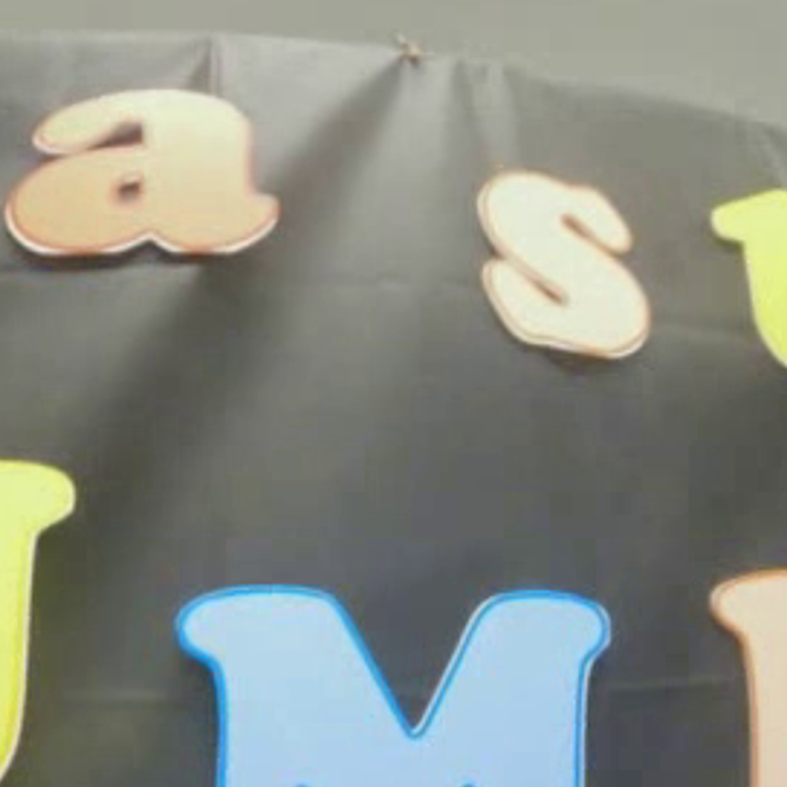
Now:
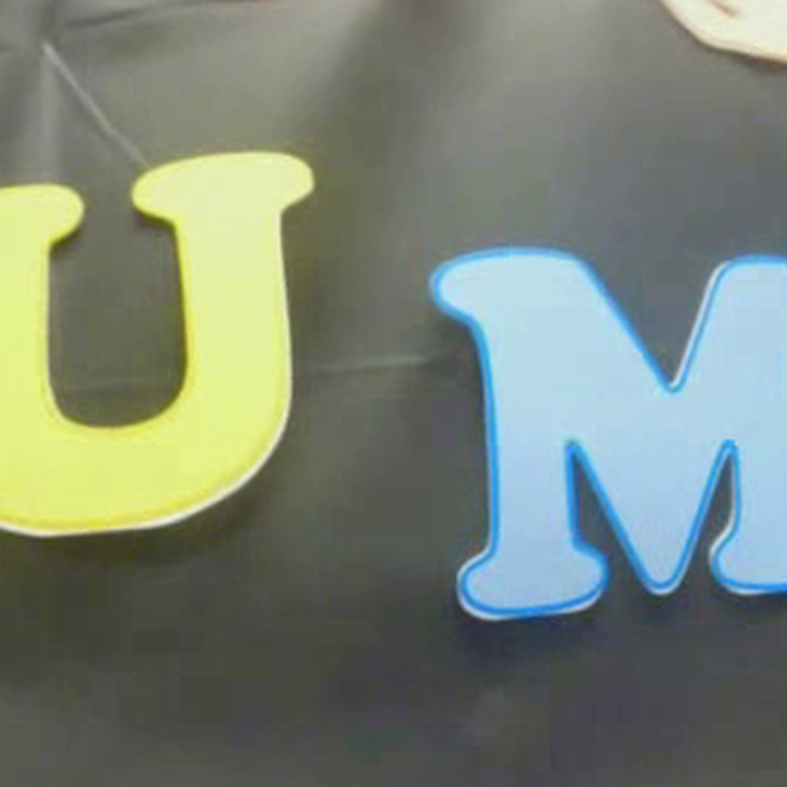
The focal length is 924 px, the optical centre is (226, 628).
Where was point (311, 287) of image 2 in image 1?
[65, 606]
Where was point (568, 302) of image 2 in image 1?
[317, 645]
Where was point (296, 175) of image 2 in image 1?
[60, 492]
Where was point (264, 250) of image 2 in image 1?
[15, 574]
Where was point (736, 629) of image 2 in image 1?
out of view
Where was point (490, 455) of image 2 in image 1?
out of view
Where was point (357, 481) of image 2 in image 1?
out of view
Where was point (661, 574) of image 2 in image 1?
out of view
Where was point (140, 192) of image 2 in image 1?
out of view
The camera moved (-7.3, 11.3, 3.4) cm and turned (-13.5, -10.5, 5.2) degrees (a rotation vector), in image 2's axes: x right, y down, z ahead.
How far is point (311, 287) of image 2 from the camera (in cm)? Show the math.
Match in image 1: (65, 606)
Lens distortion: too large to triangulate
Depth ~ 66.3 cm
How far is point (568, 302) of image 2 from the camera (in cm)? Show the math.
Match in image 1: (317, 645)
Lens distortion: too large to triangulate
Depth ~ 64.0 cm
